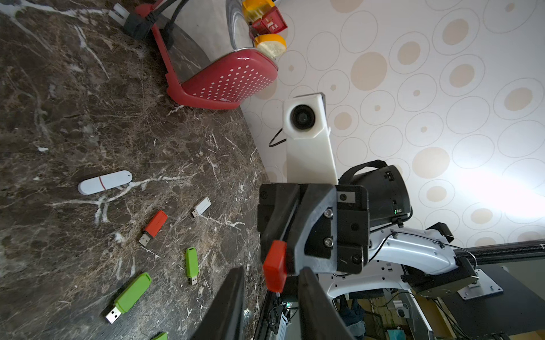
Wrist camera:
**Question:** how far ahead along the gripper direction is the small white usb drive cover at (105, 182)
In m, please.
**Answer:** 0.147 m more.

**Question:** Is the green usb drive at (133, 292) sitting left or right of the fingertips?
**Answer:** I'm going with left.

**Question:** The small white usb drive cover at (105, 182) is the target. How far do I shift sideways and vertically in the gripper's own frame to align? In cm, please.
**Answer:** Go 20.9 cm left and 3.4 cm down.

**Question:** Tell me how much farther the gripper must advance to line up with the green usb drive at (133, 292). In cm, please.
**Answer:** 8.5 cm or so.

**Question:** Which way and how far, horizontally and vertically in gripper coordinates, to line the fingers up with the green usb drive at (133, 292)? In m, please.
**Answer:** Go 0.169 m left and 0.145 m down.

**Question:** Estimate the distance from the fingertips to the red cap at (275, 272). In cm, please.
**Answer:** 0.9 cm.

